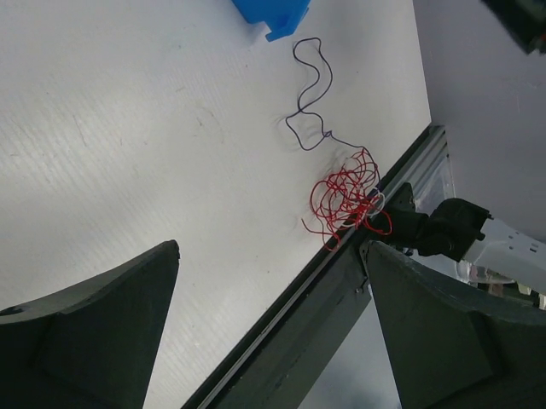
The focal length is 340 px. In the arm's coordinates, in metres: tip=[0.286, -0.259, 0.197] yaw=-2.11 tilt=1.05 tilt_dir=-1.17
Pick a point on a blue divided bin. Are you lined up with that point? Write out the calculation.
Blue divided bin: at (281, 14)
Where the gripper would land, going straight down: (117, 214)
Offset right in the image ~ 0.136 m
Offset up in the image ~ 0.182 m
Image right, in the arm's axes = (cos(yaw), sin(yaw)) = (cos(-2.11), sin(-2.11)) = (-0.513, -0.858)
Image up, in the arm's axes = (-sin(yaw), cos(yaw)) = (0.858, -0.513)
Move = offset right * image right + offset up * image up = 0.136 * (-0.513, -0.858) + 0.182 * (0.858, -0.513) = (0.086, -0.210) m
Goal = tip + move = (0.286, -0.259) + (0.086, -0.210) = (0.372, -0.469) m
Length of the move = sqrt(0.086**2 + (-0.210)**2) = 0.227 m
Lined up (within 0.02 m)? 0.227 >= 0.02, so no
